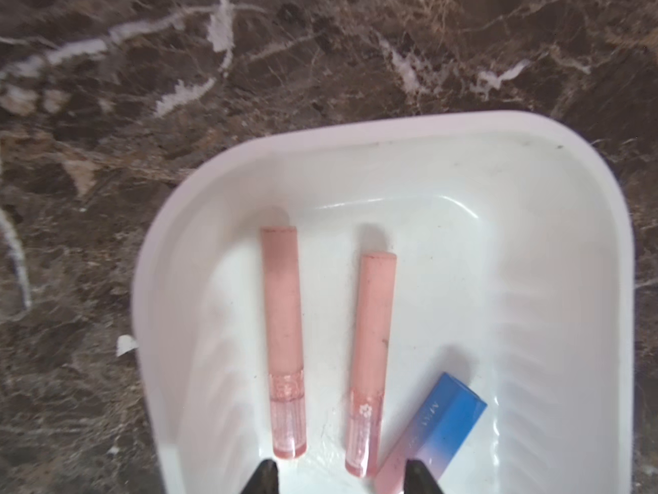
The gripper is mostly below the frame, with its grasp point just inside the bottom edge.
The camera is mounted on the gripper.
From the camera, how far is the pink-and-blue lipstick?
around 0.166 m
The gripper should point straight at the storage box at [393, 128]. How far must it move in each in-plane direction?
0.015 m to the right / 0.081 m up
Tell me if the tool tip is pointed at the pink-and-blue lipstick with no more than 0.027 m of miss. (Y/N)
N
